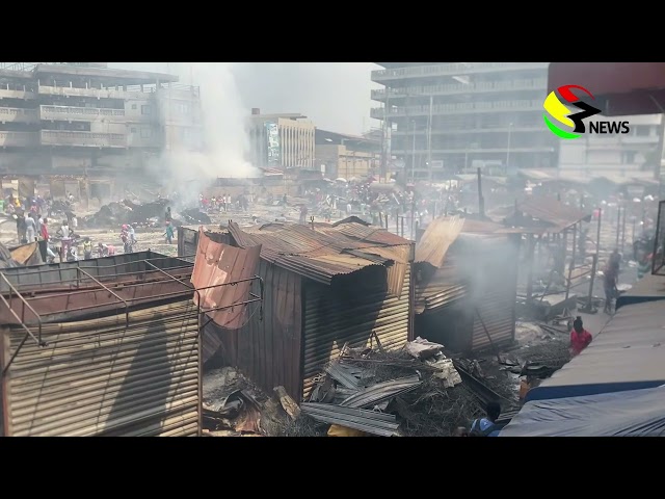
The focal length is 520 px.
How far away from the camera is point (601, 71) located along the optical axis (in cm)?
937

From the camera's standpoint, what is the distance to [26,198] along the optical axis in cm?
2567

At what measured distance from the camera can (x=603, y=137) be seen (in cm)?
3278

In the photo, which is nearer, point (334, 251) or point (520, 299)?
point (334, 251)

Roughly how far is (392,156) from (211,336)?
124 ft

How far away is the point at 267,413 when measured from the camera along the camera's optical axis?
745 cm

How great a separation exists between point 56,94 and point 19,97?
2242mm

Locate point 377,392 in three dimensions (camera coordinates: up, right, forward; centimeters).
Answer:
(-187, 59, 677)

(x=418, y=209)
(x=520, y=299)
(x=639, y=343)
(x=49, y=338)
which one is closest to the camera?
(x=49, y=338)

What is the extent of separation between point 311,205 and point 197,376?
25993mm

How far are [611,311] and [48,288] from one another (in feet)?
41.9

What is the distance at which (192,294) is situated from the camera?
243 inches

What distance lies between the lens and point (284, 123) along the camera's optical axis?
36438mm

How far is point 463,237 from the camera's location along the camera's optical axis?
10398mm

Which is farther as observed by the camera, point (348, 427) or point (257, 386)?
point (257, 386)

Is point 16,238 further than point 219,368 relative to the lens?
Yes

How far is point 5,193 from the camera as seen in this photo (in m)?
25.9

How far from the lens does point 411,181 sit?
41469 mm

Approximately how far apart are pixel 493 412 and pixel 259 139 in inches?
1415

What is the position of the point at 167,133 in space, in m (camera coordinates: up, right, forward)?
(8.15, -11.59, 36.47)

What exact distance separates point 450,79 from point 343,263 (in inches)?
1564

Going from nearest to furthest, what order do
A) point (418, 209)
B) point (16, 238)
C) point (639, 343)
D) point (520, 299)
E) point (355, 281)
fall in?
point (639, 343)
point (355, 281)
point (520, 299)
point (16, 238)
point (418, 209)

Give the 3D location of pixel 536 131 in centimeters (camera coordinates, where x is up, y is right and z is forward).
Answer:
(977, 1692, 4297)
